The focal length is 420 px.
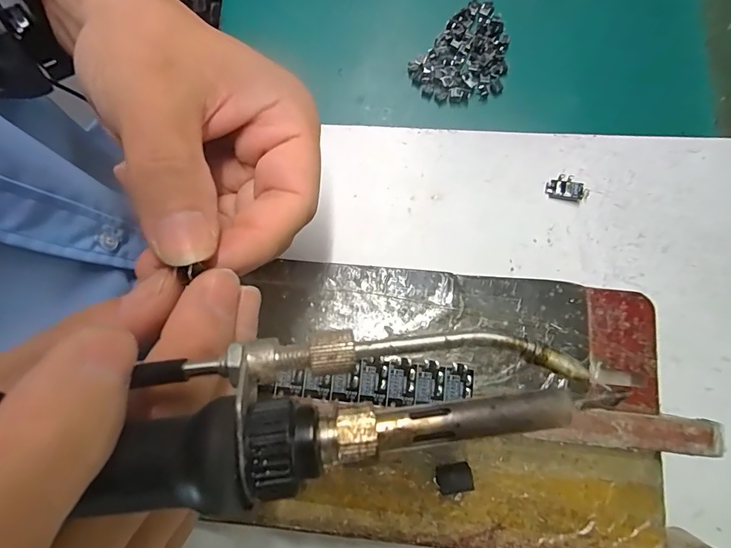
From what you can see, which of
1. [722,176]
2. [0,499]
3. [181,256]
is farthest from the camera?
[722,176]

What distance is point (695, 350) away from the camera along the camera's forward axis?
0.22 metres

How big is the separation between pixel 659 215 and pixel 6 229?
0.34 meters

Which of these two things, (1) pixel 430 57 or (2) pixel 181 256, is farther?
(1) pixel 430 57

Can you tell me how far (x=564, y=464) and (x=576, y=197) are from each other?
141 millimetres

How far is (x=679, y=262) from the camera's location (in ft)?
0.75

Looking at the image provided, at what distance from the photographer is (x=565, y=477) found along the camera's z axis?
196 millimetres

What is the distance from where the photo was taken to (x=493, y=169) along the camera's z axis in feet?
0.79

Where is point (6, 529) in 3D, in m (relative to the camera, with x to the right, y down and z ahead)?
(-0.053, 0.038, 0.062)

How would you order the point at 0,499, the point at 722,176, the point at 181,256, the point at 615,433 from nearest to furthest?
the point at 0,499 < the point at 181,256 < the point at 615,433 < the point at 722,176

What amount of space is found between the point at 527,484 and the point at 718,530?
3.81 inches

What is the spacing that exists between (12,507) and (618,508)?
0.23 metres

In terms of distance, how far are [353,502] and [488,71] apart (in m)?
0.25

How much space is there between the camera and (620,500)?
0.638ft

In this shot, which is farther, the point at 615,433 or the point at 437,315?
the point at 437,315

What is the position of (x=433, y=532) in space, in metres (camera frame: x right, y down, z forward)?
(0.031, 0.119, 0.192)

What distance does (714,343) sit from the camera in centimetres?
21.9

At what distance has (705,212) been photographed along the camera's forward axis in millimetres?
232

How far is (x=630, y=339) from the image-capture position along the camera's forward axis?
0.685 feet

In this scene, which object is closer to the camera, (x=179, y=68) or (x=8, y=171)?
(x=179, y=68)

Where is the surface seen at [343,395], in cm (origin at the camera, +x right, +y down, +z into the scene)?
(-0.9, 4.7, 16.2)

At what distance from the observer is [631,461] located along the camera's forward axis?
197mm

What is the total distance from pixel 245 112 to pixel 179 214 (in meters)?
0.05
